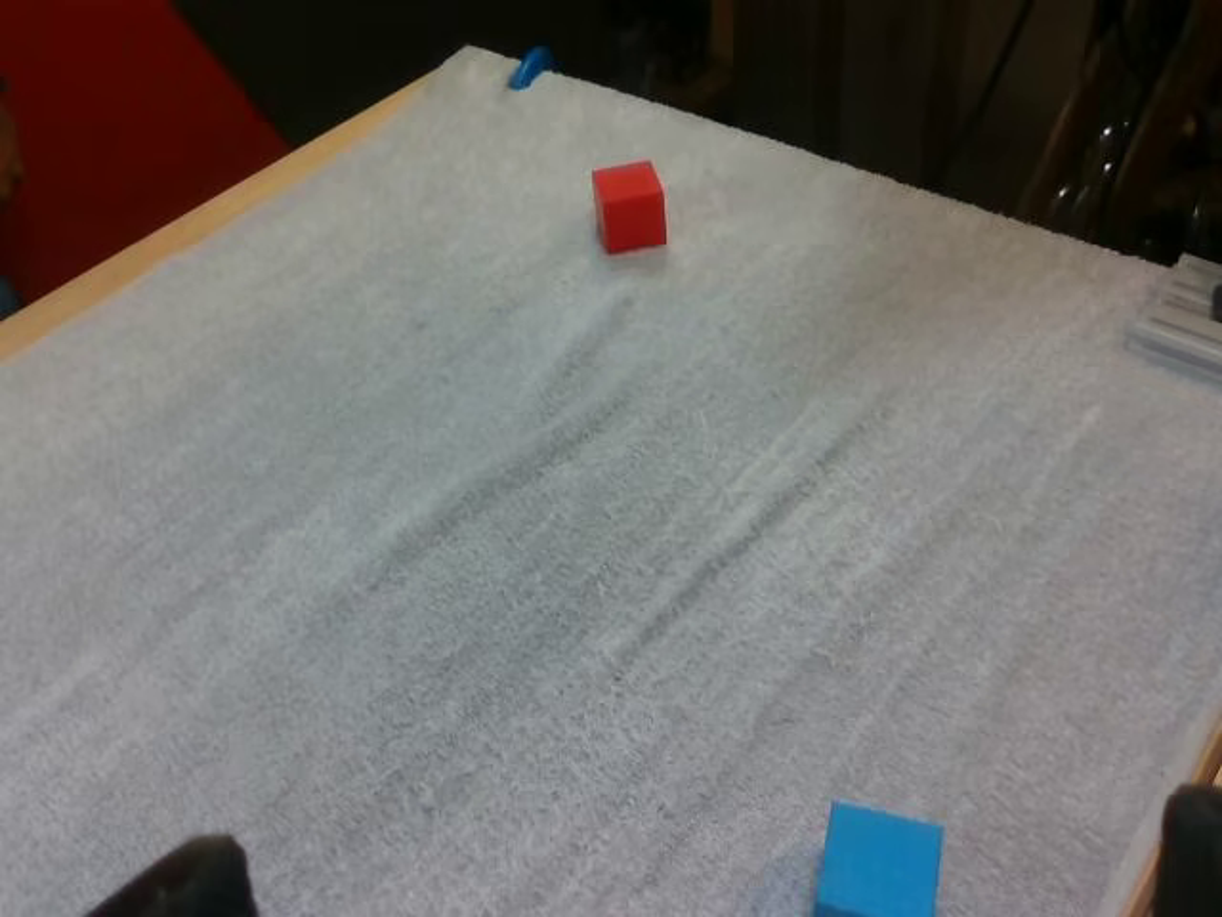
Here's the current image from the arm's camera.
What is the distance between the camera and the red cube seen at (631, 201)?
Around 63.6 cm
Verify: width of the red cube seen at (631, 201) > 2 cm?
Yes
